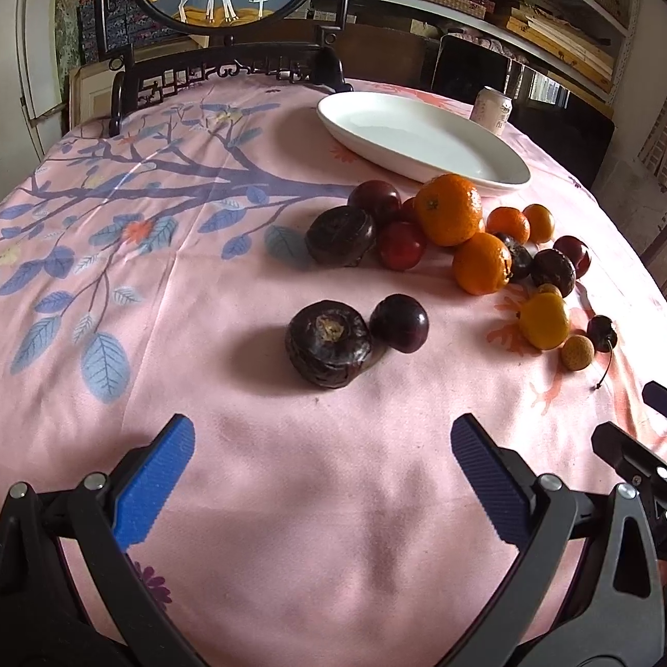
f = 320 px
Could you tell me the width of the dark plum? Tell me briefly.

1.2 inches wide.

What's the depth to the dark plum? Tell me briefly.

Around 5.6 inches.

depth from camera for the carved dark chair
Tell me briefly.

Approximately 14.8 inches.

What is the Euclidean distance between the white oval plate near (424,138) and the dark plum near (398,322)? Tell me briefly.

About 12.6 inches.

